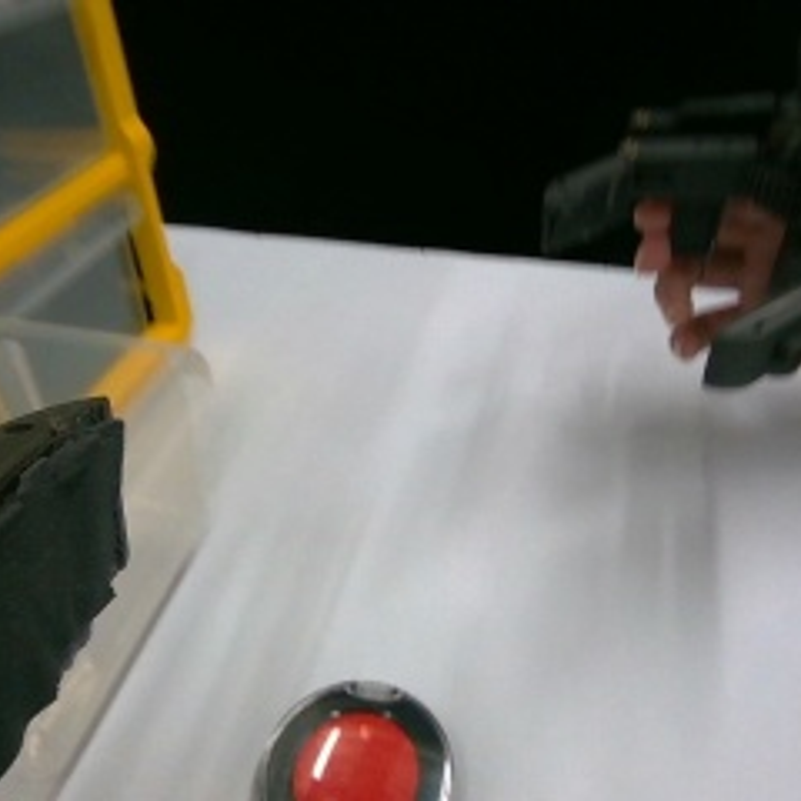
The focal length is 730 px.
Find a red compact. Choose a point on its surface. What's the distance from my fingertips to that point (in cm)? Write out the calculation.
Where the fingertips would meet: pixel (472, 448), depth ≈ 11.4 cm
Red compact: pixel (358, 749), depth ≈ 23.4 cm
Forward = object depth − fingertip depth = 23.4 − 11.4 = 12.0 cm
Right of the fingertips ≈ -2.6 cm
Down from the fingertips ≈ 10.6 cm
Total distance = √(forward² + right² + down²) = √(12.0² + (-2.6)² + 10.6²) = 16.2 cm
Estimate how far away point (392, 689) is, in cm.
25.0
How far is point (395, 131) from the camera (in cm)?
72.0
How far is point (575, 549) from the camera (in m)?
0.308
